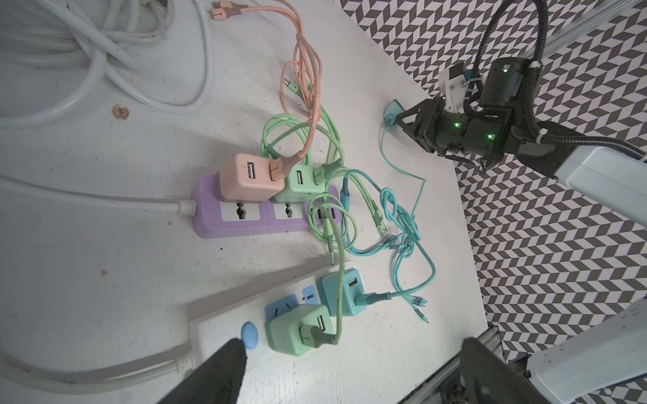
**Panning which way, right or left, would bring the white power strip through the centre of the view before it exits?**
left

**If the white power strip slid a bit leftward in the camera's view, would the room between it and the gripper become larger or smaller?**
larger

